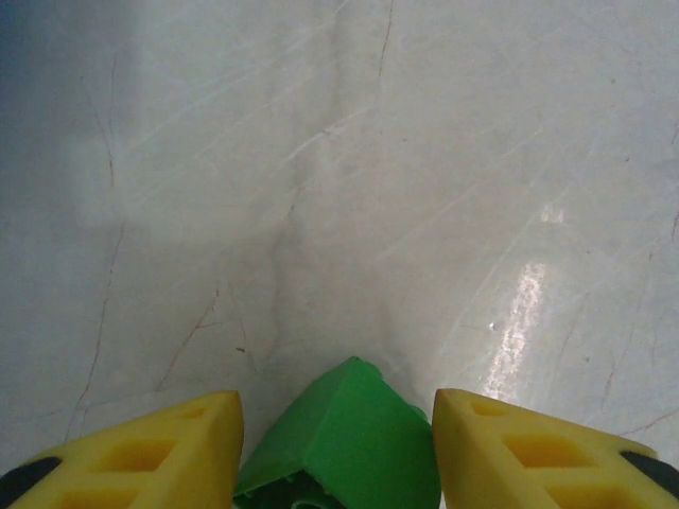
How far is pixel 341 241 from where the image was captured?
0.344 ft

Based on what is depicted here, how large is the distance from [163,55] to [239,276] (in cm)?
5.6

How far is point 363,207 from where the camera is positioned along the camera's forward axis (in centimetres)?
10.6

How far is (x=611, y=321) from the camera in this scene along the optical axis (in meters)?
0.116

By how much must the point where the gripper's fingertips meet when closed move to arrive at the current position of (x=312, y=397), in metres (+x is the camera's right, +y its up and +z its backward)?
(-0.006, 0.003, -0.002)

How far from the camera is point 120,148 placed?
97mm

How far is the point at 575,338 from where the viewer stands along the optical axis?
0.374 ft

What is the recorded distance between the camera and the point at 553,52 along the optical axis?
115 millimetres

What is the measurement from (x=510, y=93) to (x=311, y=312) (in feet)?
0.263

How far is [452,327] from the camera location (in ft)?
0.356

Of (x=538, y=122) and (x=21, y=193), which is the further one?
(x=538, y=122)

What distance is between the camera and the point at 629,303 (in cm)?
11.7

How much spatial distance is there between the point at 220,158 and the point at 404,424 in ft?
0.246

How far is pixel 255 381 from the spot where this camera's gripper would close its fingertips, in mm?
22

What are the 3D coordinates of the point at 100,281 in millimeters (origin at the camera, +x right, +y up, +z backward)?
(-54, -6, -96)

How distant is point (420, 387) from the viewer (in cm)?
10.7

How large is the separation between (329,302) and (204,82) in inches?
2.44

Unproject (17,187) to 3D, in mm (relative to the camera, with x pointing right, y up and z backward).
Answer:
(-72, 16, -94)

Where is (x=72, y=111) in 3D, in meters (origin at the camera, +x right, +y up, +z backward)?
(-0.061, 0.034, -0.096)

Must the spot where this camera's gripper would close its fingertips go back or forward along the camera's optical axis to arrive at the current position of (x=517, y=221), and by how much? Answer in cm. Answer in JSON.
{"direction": "forward", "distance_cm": 1.9}

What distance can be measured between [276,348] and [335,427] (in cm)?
2.7

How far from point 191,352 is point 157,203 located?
0.119ft

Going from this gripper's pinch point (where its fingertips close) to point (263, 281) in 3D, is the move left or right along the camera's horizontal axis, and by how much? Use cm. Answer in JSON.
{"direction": "left", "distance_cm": 1.8}

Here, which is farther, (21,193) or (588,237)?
(588,237)
